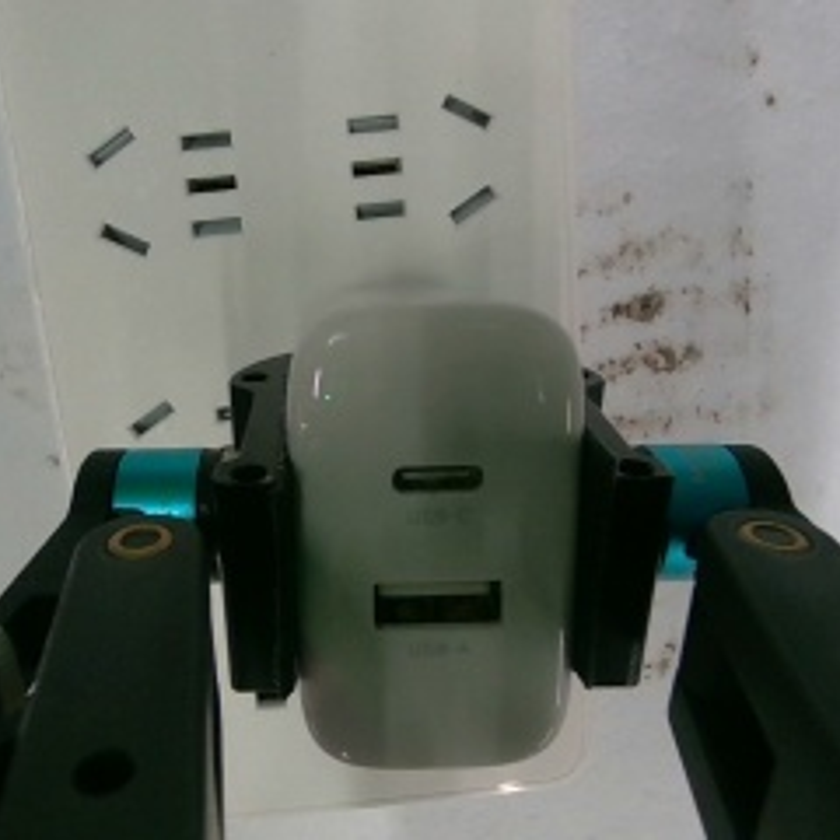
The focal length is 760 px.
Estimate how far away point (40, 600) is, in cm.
7.5
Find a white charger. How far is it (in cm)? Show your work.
Pixel: (435, 386)
Edge pixels: (435, 302), (435, 764)
Apparent span = 764 - 302 = 462 px
Actual span: about 5.4 cm
Distance from the camera = focal length * actual span / apparent span = 760 * 5.4 / 462 = 8.9 cm
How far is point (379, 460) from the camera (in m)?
0.086
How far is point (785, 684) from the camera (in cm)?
5.7
